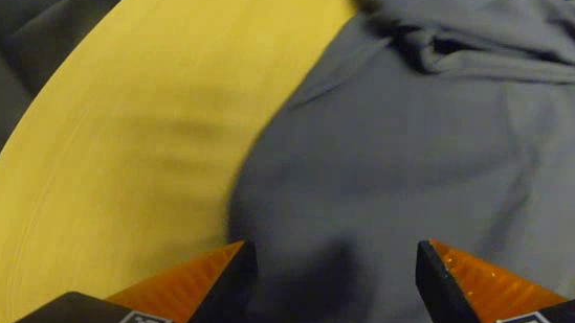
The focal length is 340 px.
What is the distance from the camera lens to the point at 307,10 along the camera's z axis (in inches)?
13.66

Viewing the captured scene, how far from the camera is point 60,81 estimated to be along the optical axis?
0.310m

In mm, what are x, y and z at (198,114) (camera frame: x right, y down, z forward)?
(-76, -43, 275)

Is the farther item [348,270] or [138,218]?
[138,218]

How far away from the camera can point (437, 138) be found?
244mm

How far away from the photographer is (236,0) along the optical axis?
368 millimetres

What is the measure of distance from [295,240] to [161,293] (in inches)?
4.72

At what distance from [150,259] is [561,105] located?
384mm

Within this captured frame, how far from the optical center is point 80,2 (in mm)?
520

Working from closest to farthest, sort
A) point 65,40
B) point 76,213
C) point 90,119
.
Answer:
point 76,213 → point 90,119 → point 65,40

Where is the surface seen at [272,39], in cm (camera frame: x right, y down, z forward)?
(-1.8, -14.1, 32.2)

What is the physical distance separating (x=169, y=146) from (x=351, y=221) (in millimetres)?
153

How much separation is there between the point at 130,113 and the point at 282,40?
171 mm

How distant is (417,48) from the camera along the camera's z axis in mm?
267

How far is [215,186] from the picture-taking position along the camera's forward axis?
0.785ft

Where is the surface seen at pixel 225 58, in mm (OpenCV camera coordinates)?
(-63, -112, 310)

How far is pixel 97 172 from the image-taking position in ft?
0.815

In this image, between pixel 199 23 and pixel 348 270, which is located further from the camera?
pixel 199 23

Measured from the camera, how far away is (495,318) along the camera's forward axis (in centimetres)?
7.6

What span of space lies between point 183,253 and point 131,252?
4.1 centimetres

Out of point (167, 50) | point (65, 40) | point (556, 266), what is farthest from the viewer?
point (65, 40)

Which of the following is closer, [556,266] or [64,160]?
[556,266]

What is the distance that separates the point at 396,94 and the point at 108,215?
10.22 inches
